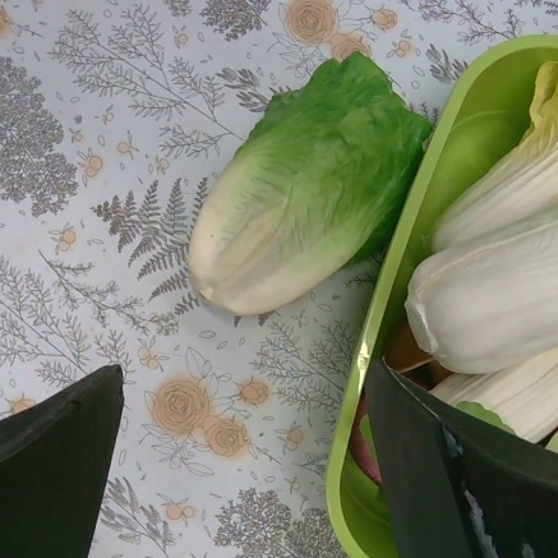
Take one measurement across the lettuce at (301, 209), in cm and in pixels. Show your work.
Real span: about 16.7 cm
Edges: (231, 312), (390, 82)
Apparent span = sqrt((390 - 231)^2 + (312 - 82)^2) = 280 px
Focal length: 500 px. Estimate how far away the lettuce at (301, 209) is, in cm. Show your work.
Distance = focal length * real span / apparent span = 500 * 16.7 / 280 = 29.8 cm
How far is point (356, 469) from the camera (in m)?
0.360
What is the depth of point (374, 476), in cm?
31.4
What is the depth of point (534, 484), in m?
0.064
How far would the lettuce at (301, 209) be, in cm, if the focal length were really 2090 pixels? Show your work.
Distance = focal length * real span / apparent span = 2090 * 16.7 / 280 = 124.7 cm
